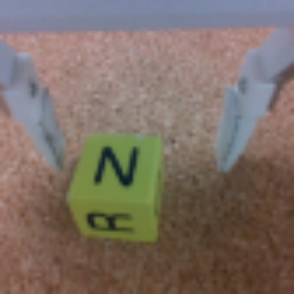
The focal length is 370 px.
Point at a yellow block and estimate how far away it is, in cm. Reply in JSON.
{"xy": [117, 187], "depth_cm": 14.5}
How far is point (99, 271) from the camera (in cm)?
15.9
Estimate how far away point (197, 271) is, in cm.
15.6
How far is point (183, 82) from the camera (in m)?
0.236
